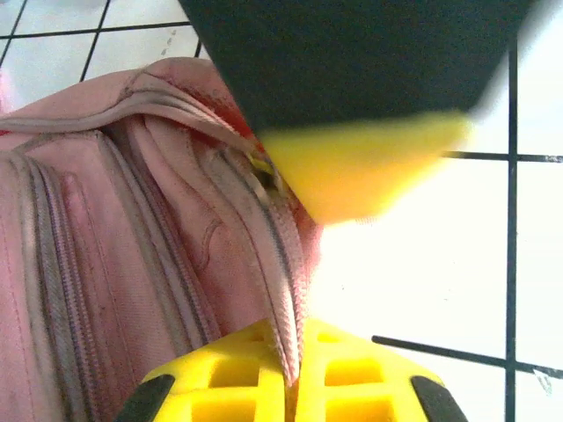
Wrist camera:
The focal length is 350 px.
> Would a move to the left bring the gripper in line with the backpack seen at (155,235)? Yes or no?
Yes
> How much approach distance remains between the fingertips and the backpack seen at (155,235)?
51mm from the fingertips.
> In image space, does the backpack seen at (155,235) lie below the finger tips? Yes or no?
No.
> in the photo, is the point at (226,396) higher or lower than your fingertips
The point at (226,396) is lower in the photo.
